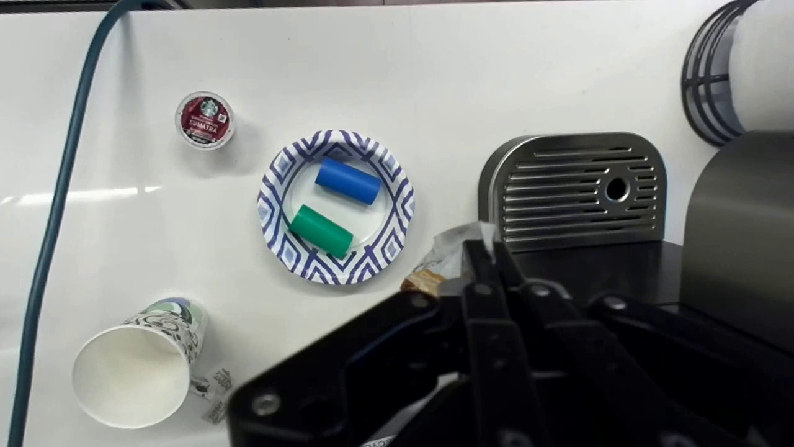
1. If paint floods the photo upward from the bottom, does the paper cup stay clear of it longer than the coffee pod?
no
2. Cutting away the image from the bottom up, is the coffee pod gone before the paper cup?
no
